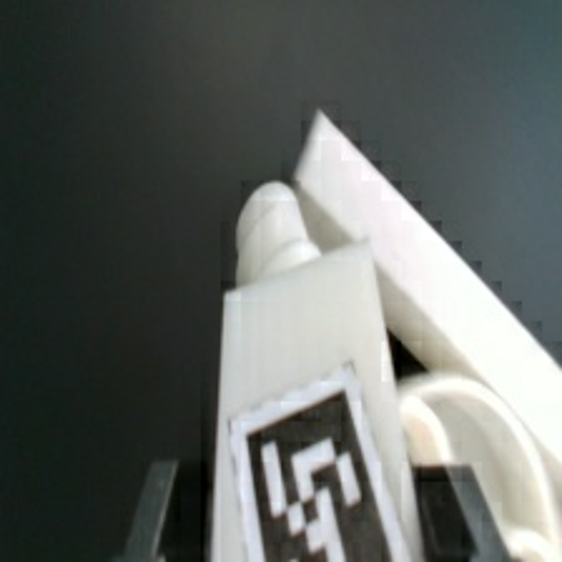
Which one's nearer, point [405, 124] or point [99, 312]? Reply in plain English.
Should be point [99, 312].

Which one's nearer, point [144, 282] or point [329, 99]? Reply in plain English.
Should be point [144, 282].

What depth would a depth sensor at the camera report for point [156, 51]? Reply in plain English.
That's 0.183 m.

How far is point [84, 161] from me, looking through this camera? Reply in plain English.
Maybe 0.171 m.

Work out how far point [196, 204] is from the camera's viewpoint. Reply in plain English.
0.177 m, roughly.

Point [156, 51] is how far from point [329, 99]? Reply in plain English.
Around 0.082 m, point to point.

